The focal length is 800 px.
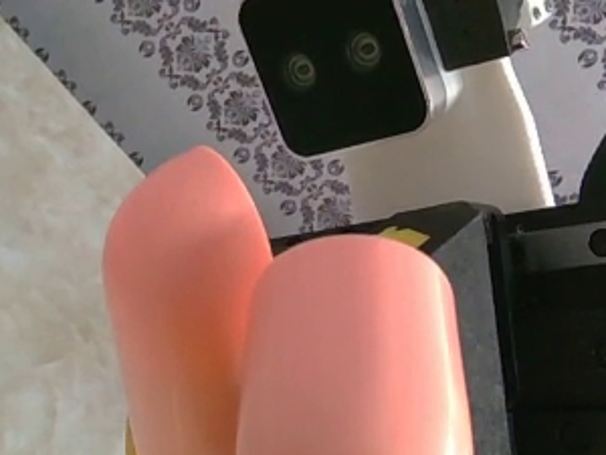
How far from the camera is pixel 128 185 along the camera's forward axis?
60.1 centimetres

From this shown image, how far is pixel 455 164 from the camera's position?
0.638 ft

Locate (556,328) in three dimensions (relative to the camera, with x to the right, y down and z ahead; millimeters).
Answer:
(52, 21, 162)

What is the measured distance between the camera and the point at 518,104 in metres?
0.186

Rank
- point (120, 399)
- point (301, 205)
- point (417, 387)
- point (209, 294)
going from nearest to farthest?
1. point (417, 387)
2. point (209, 294)
3. point (120, 399)
4. point (301, 205)

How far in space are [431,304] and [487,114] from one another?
0.398 feet

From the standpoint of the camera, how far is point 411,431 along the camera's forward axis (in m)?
0.064

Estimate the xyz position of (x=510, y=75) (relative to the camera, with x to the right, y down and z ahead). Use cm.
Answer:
(4.9, -3.6, 18.6)

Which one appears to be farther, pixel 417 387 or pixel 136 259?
pixel 136 259

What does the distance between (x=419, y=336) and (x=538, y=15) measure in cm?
12.8

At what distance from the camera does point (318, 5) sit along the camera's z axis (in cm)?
17.8

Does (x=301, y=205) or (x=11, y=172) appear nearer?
(x=11, y=172)

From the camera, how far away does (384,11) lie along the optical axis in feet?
0.562

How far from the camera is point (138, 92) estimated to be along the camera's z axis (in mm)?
687

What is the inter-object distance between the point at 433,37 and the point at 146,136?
0.546 meters

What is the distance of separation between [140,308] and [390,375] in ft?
0.115

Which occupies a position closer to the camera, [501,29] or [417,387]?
[417,387]

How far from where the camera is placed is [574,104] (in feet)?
1.989

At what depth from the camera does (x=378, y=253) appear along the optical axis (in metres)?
0.078

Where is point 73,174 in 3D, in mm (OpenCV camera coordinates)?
(-159, -36, 558)

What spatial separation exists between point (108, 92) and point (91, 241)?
0.210m

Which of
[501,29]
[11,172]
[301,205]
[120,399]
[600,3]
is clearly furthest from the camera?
[301,205]

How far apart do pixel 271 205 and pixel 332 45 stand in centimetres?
51.3
